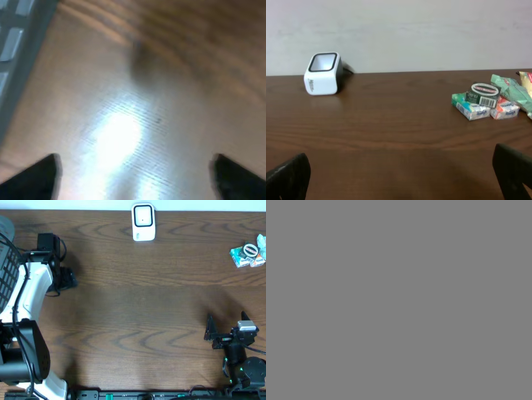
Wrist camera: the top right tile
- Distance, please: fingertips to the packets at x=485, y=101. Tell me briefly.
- About 33.4cm.
